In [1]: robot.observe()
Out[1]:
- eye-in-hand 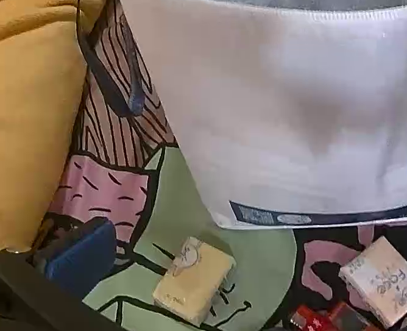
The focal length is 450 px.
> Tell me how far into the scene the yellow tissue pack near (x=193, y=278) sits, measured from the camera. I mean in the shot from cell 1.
Estimated at 16.8 in.
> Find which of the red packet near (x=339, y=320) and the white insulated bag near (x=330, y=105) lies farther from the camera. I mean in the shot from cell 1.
It would be the red packet.
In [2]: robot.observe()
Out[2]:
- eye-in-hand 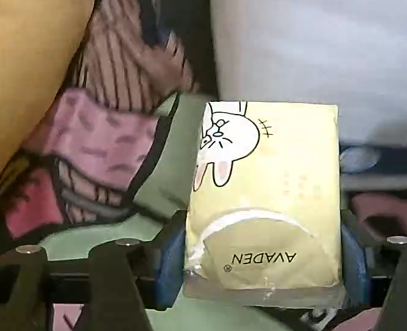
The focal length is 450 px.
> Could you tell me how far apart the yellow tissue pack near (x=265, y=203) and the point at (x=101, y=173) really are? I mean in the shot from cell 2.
10.6 in or so.
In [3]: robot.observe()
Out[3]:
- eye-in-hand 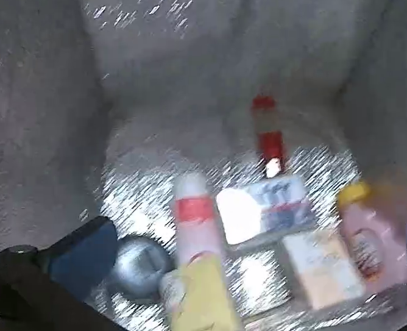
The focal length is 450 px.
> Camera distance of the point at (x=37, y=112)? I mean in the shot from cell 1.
That's 18.2 in.
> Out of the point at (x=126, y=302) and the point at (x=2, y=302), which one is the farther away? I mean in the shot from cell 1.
the point at (x=126, y=302)
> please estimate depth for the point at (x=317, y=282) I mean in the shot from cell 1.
Maybe 16.7 in.
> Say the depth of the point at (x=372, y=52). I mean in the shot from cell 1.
Around 7.3 in.
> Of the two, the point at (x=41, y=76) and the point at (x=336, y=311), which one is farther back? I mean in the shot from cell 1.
The point at (x=41, y=76) is farther.
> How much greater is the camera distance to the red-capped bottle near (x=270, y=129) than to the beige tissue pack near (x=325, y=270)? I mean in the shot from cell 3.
Depth difference is 2.8 in.
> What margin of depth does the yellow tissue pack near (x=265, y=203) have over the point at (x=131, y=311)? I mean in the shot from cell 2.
Around 2.1 in, I think.
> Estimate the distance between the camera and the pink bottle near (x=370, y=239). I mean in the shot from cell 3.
Looks like 15.1 in.
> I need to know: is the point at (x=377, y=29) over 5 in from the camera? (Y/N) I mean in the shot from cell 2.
Y
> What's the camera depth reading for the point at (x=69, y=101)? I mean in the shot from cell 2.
Roughly 16.7 in.
